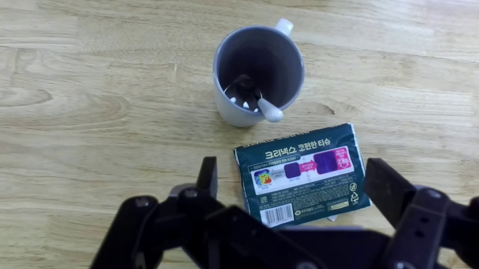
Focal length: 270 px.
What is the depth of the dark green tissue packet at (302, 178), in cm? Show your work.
True span ≈ 10.8 cm
Opposite edges: (293, 135), (311, 220)
Span in the image = sqrt((311 - 293)^2 + (220 - 135)^2) = 87 px
Distance from the camera = focal length * true span / span in the image = 270 * 10.8 / 87 = 33.5 cm
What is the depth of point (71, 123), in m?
0.34
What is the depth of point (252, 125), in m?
0.35
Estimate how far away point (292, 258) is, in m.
0.07
